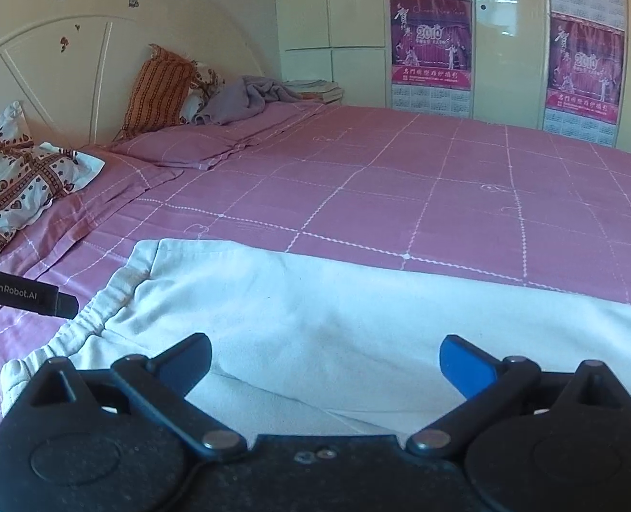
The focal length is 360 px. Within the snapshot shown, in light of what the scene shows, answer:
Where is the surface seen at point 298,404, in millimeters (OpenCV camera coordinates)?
(-15, 127, 287)

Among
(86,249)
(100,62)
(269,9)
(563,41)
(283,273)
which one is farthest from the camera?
(269,9)

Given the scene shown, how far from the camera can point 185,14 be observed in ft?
3.435

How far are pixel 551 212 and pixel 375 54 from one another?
140.9cm

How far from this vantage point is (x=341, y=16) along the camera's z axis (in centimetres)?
150.2

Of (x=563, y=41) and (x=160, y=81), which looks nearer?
(x=160, y=81)

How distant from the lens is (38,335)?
370 mm

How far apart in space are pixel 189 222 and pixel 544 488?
597mm

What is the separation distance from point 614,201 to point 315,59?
1.600 meters

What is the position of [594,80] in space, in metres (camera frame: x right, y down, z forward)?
(1.279, -0.813, 1.124)

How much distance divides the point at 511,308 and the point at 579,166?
2.156ft

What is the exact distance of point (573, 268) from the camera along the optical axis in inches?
15.07

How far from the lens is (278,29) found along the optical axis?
65.48 inches

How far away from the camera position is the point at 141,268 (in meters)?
0.451

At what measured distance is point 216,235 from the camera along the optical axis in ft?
1.751

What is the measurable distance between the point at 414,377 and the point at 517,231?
297 mm

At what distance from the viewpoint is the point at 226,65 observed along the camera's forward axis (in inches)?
51.12

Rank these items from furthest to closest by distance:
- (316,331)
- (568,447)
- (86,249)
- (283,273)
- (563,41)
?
(563,41), (86,249), (283,273), (316,331), (568,447)

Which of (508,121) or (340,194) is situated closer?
(340,194)

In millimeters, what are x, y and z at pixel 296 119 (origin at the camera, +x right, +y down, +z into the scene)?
(-64, -453, 1127)

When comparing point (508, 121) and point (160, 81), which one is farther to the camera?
point (508, 121)

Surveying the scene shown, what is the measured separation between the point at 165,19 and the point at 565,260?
1.344 metres

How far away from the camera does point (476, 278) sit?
1.294ft
